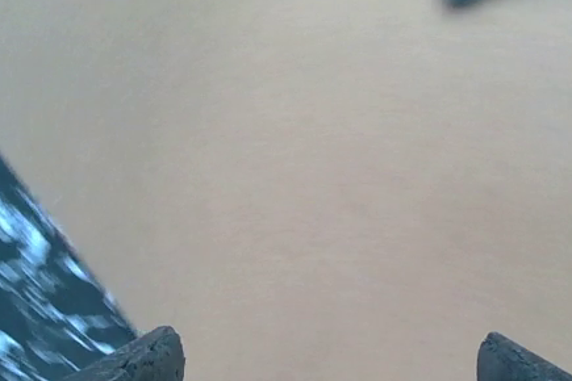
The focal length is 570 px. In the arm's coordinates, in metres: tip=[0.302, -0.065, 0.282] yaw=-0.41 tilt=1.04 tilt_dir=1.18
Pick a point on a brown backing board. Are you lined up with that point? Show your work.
Brown backing board: pixel (357, 175)
Going straight down, the gripper lands at: (340, 350)
Error right in the image: about 0.009 m
Error up in the image: about 0.080 m
Image right, in the arm's axes = (cos(yaw), sin(yaw)) = (cos(-0.41), sin(-0.41)) = (0.917, -0.399)
Image up, in the arm's axes = (-sin(yaw), cos(yaw)) = (0.399, 0.917)
Move = error right * image right + error up * image up = 0.009 * (0.917, -0.399) + 0.080 * (0.399, 0.917) = (0.040, 0.070) m
Target = tip + move = (0.302, -0.065) + (0.040, 0.070) = (0.342, 0.005) m
Length of the move = sqrt(0.040^2 + 0.070^2) = 0.081 m
Lined up (within 0.02 m)? 0.081 >= 0.02, so no
